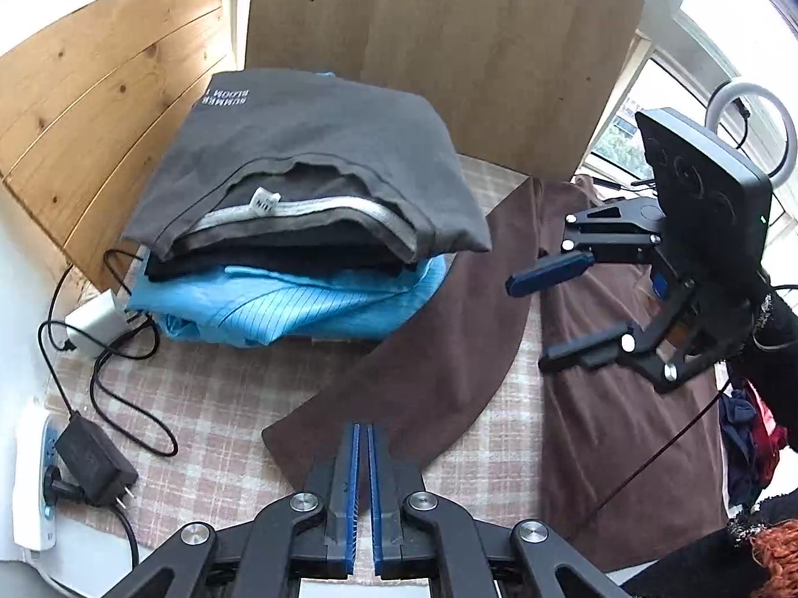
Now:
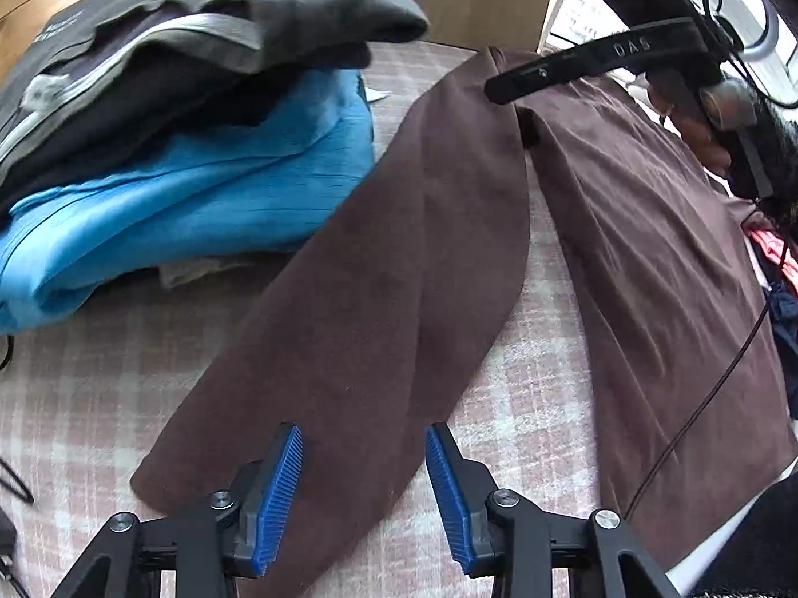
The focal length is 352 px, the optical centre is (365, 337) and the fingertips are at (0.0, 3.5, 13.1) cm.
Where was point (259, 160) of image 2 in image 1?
[389, 293]
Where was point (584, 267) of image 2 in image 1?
[552, 371]
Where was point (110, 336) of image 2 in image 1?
[257, 358]
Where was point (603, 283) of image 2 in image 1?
[561, 383]
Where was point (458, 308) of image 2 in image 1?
[470, 386]
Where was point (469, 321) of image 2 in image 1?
[470, 393]
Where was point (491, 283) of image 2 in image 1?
[491, 375]
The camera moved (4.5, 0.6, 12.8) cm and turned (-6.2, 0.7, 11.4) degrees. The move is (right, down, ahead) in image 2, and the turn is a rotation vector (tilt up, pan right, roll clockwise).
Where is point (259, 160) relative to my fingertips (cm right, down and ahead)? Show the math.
Same point in image 1: (389, 293)
Lens distortion: too large to triangulate
Depth by eye: about 11.6 cm
Right of the camera: about -4.0 cm
Down from the camera: about -6.6 cm
Offset = (right, down, depth) - fingertips = (-4.0, -6.6, 11.6) - (0.0, 3.5, 13.1) = (-4.0, -10.1, -1.5) cm
Between the fingers? no
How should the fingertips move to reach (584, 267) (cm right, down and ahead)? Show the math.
Same point in image 1: (552, 371)
Lens distortion: too large to triangulate
Depth by eye: about 18.8 cm
Right of the camera: about 13.9 cm
Down from the camera: about -4.5 cm
Offset = (right, down, depth) - fingertips = (13.9, -4.5, 18.8) - (0.0, 3.5, 13.1) = (13.9, -8.0, 5.7) cm
Between the fingers? no
